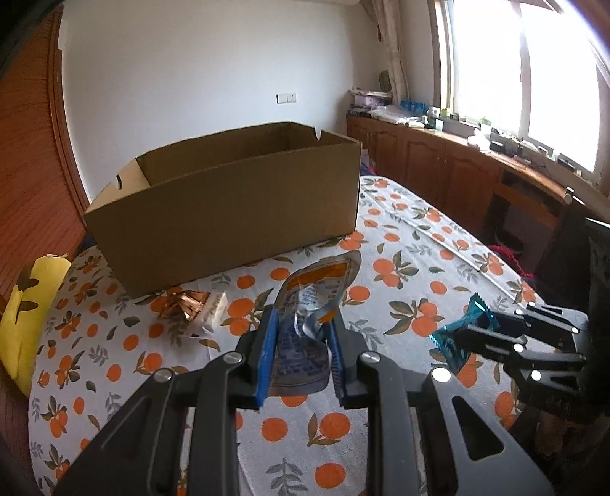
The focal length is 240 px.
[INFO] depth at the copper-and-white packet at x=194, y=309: 19.2 cm
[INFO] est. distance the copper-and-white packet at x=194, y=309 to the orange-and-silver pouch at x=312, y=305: 13.4 cm
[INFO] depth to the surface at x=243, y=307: 21.8 cm
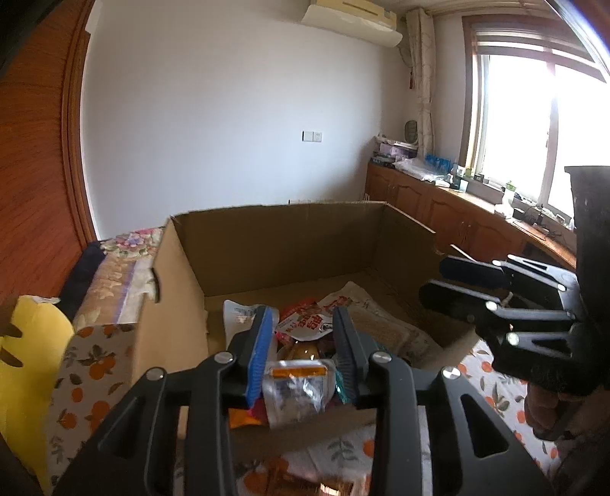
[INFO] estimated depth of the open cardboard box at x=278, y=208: 27.8 cm
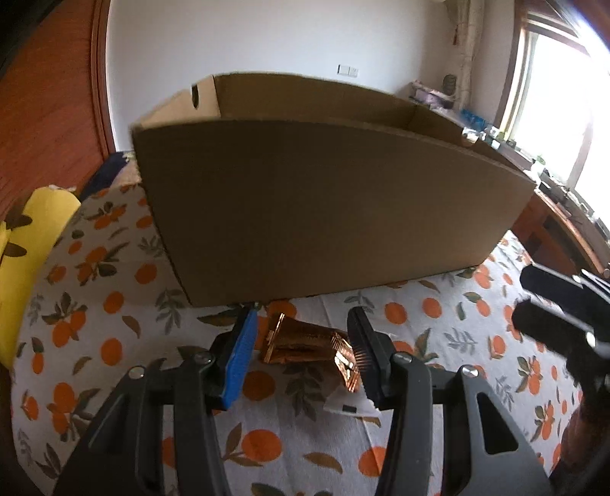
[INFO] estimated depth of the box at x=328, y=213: 10.5 cm
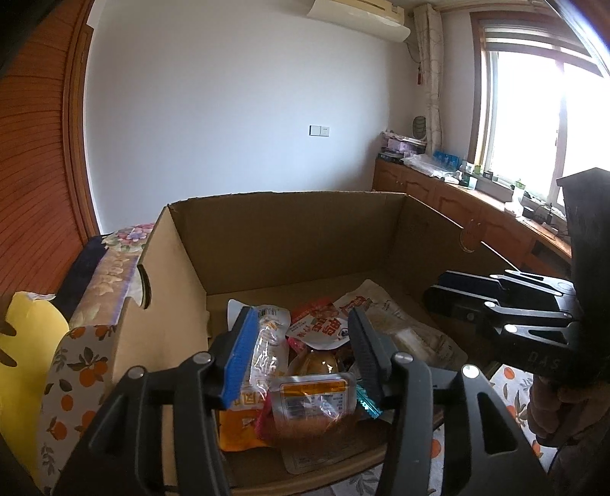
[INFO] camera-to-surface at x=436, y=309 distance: 13.5 cm
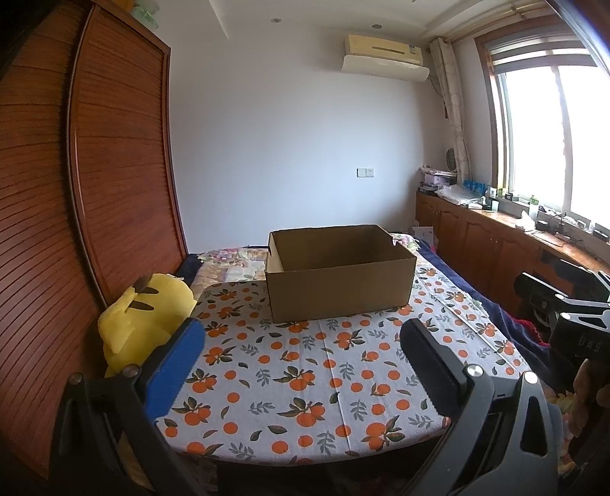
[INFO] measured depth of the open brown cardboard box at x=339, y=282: 43.5 cm
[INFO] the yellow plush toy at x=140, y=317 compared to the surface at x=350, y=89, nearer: the yellow plush toy at x=140, y=317
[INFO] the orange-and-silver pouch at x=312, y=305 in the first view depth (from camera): 11.2 cm
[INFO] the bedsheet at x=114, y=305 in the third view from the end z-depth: 13.1 cm
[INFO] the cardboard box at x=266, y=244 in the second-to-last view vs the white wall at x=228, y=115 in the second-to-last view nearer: the cardboard box
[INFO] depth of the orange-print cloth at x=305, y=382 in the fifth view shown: 32.8 cm
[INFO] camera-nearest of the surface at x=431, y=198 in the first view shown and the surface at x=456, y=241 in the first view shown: the surface at x=456, y=241 in the first view shown
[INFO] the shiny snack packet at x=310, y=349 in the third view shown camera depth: 12.3 cm
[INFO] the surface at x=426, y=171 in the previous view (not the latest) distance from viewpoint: 145.0 cm
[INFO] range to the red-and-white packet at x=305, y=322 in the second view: 25.6 cm
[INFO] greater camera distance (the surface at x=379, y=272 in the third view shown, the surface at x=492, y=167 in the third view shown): the surface at x=379, y=272 in the third view shown
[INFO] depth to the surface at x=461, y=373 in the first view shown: 14.6 cm
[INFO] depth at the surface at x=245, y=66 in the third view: 126.4 cm
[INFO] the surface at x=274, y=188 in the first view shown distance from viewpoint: 22.1 cm
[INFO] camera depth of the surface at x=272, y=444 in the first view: 12.0 cm
